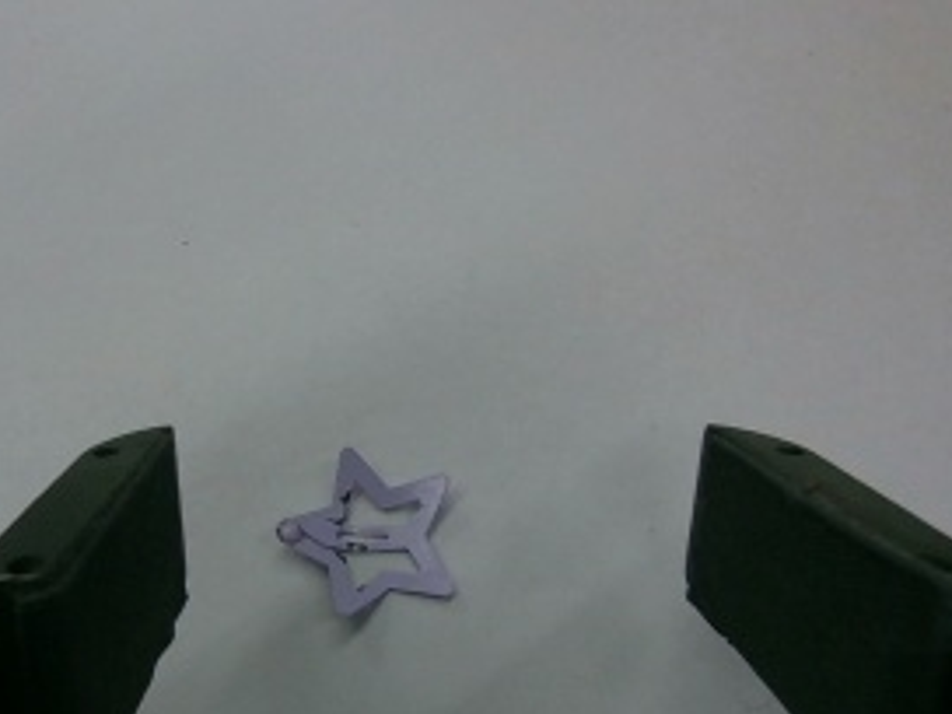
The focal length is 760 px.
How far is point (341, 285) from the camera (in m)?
0.171
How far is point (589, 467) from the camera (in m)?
0.139
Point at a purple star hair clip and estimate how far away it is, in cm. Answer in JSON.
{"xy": [320, 533], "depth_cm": 13.5}
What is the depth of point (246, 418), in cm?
15.5
